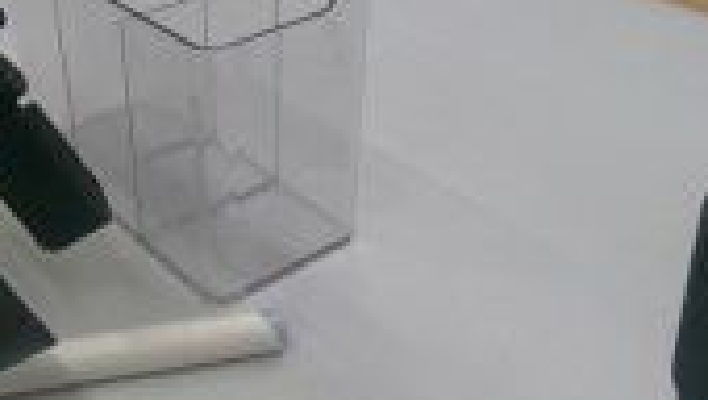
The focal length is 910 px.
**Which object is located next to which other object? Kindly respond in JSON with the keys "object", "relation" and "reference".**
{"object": "white cylindrical object", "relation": "next to", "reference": "clear plastic container"}

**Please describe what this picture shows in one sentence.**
The picture shows a clear, open-topped plastic container and a white cylindrical object with a bluish end on a pale surface, with dark gripper parts at the edges of the view.

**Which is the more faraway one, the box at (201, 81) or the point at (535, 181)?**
point at (535, 181)

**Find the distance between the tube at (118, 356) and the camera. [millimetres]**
239

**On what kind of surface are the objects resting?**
A plain, whitish flat surface

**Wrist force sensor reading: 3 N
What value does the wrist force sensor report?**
The wrist force sensor reports 3 N.

